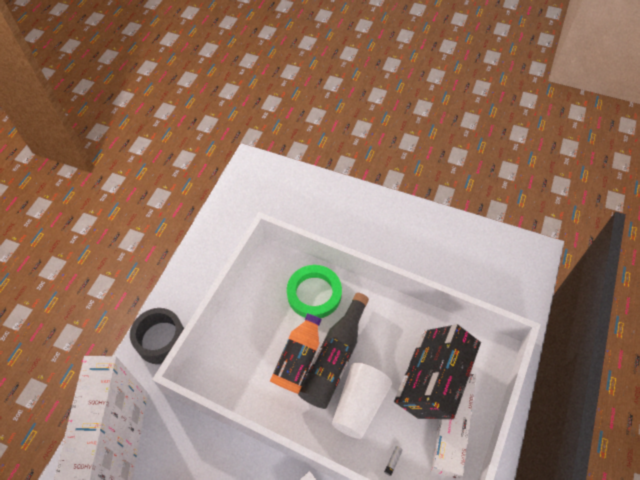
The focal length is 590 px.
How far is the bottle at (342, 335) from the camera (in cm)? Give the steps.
Physical size ≈ 23.3 cm
Opposite edges: (311, 403), (362, 294)
Size in pixels = √((362 - 311)² + (403 - 294)²) = 120 px
Depth = focal length · physical size / size in pixels = 590 · 23.3 / 120 = 114.6 cm
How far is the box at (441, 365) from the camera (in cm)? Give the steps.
Physical size ≈ 18.0 cm
Opposite edges: (420, 418), (458, 325)
Size in pixels = √((458 - 420)² + (418 - 325)²) = 100 px
Depth = focal length · physical size / size in pixels = 590 · 18.0 / 100 = 106.2 cm
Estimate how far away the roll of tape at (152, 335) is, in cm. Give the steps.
Physical size ≈ 9.9 cm
Opposite edges: (140, 355), (168, 310)
Size in pixels = √((168 - 140)² + (355 - 310)²) = 53 px
Depth = focal length · physical size / size in pixels = 590 · 9.9 / 53 = 110.2 cm
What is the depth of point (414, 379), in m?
1.051
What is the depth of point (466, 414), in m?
1.049
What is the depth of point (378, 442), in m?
1.062
